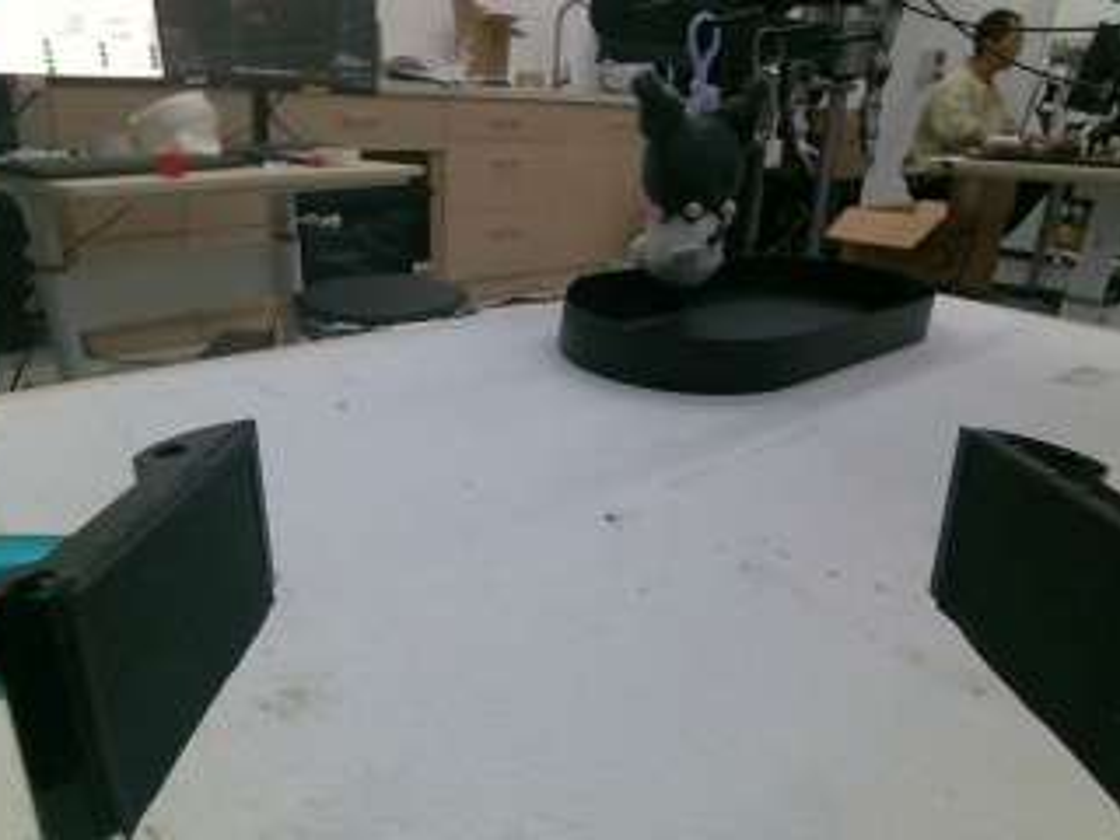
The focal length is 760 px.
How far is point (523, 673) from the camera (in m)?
0.195
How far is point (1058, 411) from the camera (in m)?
0.389
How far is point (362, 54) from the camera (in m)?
1.849
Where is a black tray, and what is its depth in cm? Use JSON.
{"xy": [642, 341], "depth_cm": 39.0}
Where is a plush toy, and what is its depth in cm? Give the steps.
Pixel: (698, 141)
Edge pixels: (695, 285), (700, 114)
Span in pixels = sqrt((700 - 695)^2 + (285 - 114)^2) = 171 px
True span: about 10.9 cm
Depth = focal length * true span / span in pixels = 760 * 10.9 / 171 = 48.4 cm
